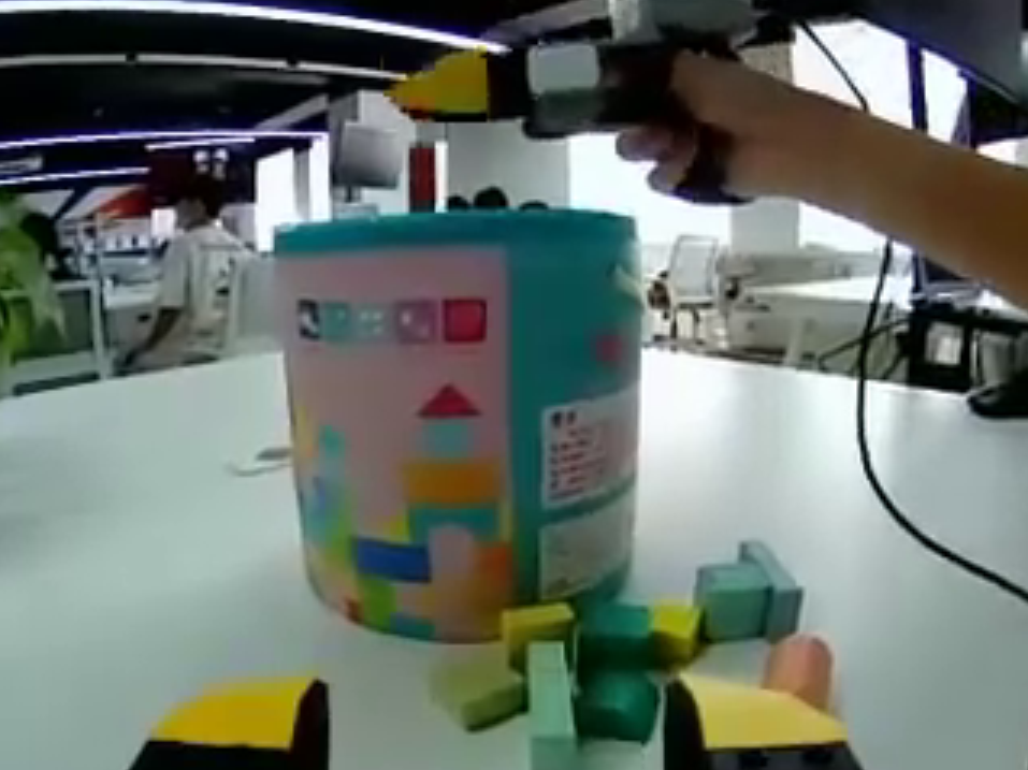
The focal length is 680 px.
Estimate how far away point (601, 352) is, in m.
0.308
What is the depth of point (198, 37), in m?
4.667
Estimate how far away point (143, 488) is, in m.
0.537
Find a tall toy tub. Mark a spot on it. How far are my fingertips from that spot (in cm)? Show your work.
Where the fingertips would meet: pixel (464, 654), depth ~ 12.4 cm
Tall toy tub: pixel (459, 346), depth ~ 28.7 cm
Forward = object depth - fingertip depth = 28.7 - 12.4 = 16.3 cm
Right of the fingertips ~ -0.5 cm
Down from the fingertips ~ -7.0 cm
Distance = sqrt(forward**2 + right**2 + down**2) = sqrt(16.3**2 + (-0.5)**2 + (-7.0)**2) = 17.7 cm
